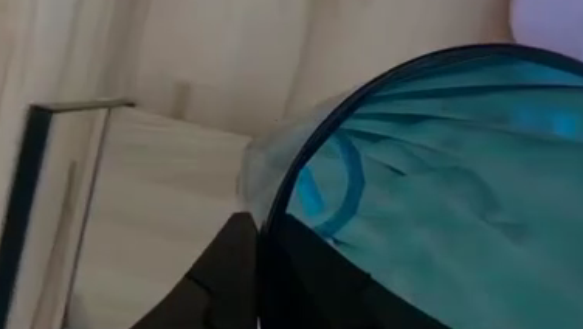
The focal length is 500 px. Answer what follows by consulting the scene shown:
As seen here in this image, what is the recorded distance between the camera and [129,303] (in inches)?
13.11

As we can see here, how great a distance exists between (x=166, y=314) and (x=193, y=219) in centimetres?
27.3

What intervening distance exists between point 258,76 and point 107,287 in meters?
0.183

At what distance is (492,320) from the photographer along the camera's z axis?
0.456 feet

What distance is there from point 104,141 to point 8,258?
0.141 metres

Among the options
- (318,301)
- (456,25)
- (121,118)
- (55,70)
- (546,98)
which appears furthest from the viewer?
(456,25)

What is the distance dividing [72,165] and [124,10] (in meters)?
0.121

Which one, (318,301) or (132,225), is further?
(132,225)

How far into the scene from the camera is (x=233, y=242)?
88mm

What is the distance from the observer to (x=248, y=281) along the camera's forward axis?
0.240ft

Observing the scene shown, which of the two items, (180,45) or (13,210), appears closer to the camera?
(13,210)

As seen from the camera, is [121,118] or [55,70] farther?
[55,70]

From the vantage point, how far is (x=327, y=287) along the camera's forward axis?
7.3 cm

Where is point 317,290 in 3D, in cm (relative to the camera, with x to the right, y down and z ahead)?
(0.3, 1.8, 7.2)

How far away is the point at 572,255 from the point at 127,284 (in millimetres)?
272

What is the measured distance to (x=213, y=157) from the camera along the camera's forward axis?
0.327 m

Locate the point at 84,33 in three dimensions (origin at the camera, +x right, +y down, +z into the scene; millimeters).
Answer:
(-150, -95, 345)

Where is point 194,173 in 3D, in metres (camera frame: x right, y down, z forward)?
(-0.064, 0.006, 0.326)

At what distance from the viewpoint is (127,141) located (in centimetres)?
31.7

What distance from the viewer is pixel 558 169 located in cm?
13.8

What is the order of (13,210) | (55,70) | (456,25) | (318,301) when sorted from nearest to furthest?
(318,301) < (13,210) < (55,70) < (456,25)

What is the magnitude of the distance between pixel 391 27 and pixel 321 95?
0.070 meters

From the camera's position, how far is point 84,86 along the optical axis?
1.147ft
